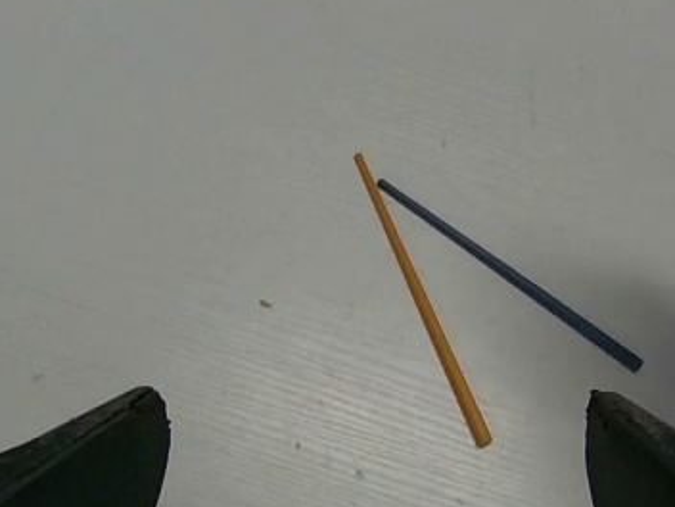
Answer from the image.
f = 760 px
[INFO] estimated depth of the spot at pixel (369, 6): 513 mm
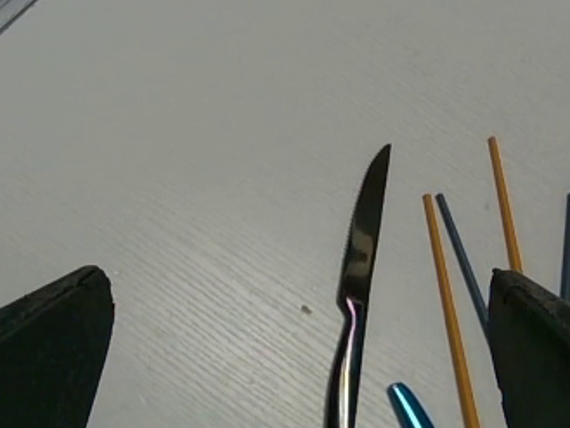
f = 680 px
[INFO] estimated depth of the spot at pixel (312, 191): 442 mm
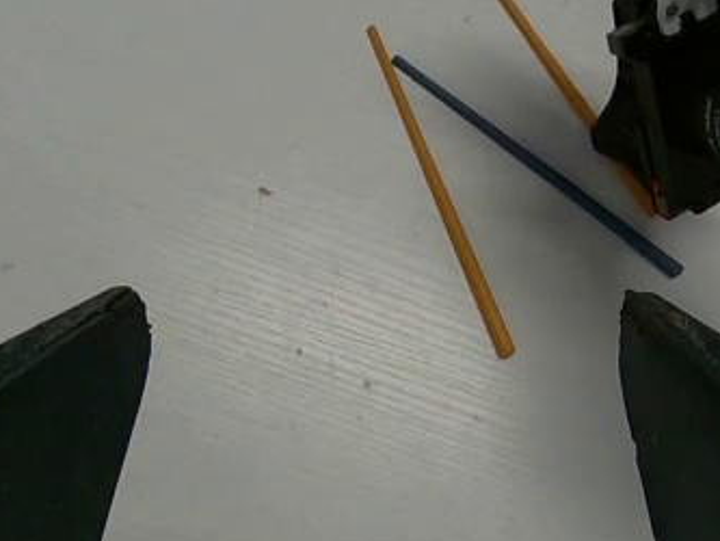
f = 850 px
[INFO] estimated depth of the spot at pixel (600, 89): 457 mm
